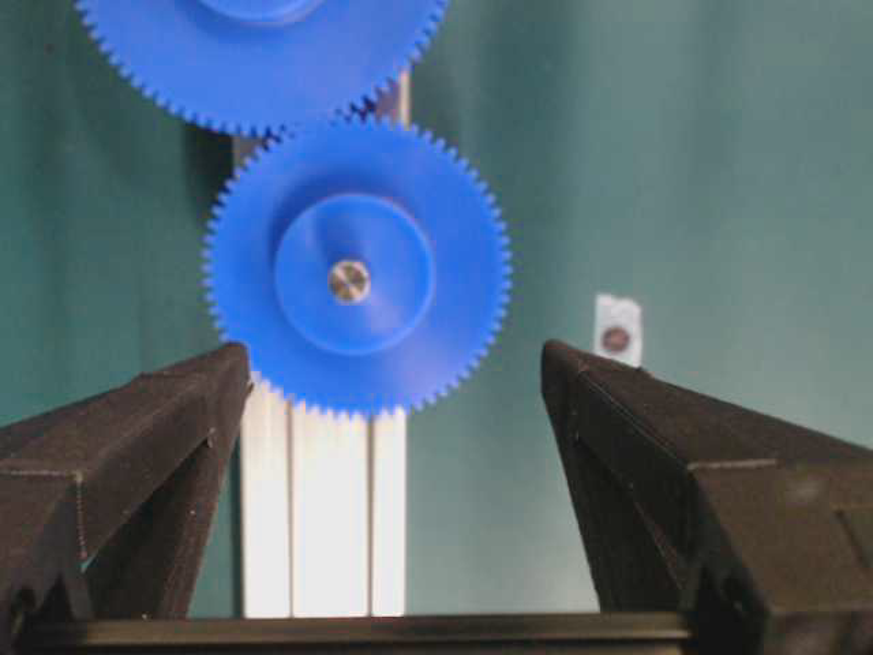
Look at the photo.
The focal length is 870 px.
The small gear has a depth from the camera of two hundred fifty-eight millimetres.
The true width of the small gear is one hundred millimetres.
